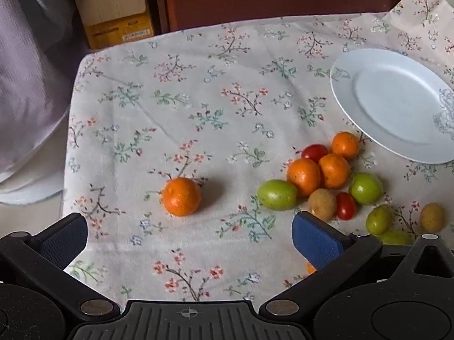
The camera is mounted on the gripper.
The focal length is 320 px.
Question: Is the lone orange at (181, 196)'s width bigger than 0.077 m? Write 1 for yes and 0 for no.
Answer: 0

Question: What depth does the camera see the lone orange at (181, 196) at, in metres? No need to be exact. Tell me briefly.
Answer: 0.26 m or so.

